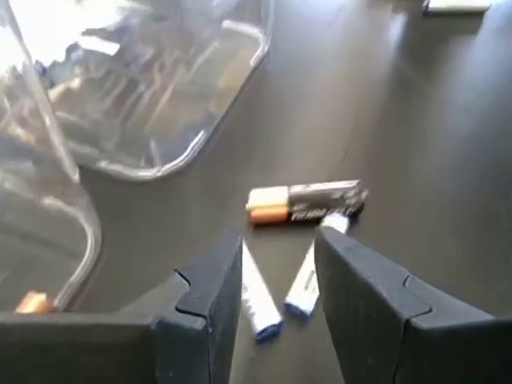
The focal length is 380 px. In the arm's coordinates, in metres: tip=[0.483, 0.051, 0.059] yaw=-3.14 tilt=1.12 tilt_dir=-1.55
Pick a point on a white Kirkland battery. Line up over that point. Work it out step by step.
White Kirkland battery: pixel (301, 298)
Going straight down, the gripper lands at: (277, 306)
Gap right in the picture ≈ 0.010 m
Gap up in the picture ≈ 0.003 m
Picture right, in the arm's axes = (cos(yaw), sin(yaw)) = (cos(-3.14), sin(-3.14)) = (-1.000, -0.002)
Picture up, in the arm's axes = (-sin(yaw), cos(yaw)) = (0.002, -1.000)
Move = gap right * picture right + gap up * picture up = 0.010 * (-1.000, -0.002) + 0.003 * (0.002, -1.000) = (-0.010, -0.003) m
New position = tip + move = (0.483, 0.051) + (-0.010, -0.003) = (0.473, 0.048) m
Length of the move = sqrt((-0.010)^2 + (-0.003)^2) = 0.010 m
Lined up before the move (within 0.02 m)? 0.010 < 0.02, so yes
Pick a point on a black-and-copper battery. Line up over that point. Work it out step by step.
Black-and-copper battery: pixel (301, 203)
Going straight down, the gripper lands at: (277, 306)
Gap right in the picture ≈ 0.014 m
Gap up in the picture ≈ 0.044 m
Picture right, in the arm's axes = (cos(yaw), sin(yaw)) = (cos(-3.14), sin(-3.14)) = (-1.000, -0.002)
Picture up, in the arm's axes = (-sin(yaw), cos(yaw)) = (0.002, -1.000)
Move = gap right * picture right + gap up * picture up = 0.014 * (-1.000, -0.002) + 0.044 * (0.002, -1.000) = (-0.014, -0.044) m
New position = tip + move = (0.483, 0.051) + (-0.014, -0.044) = (0.469, 0.007) m
Length of the move = sqrt((-0.014)^2 + (-0.044)^2) = 0.046 m
Lined up before the move (within 0.02 m)? 0.046 >= 0.02, so no
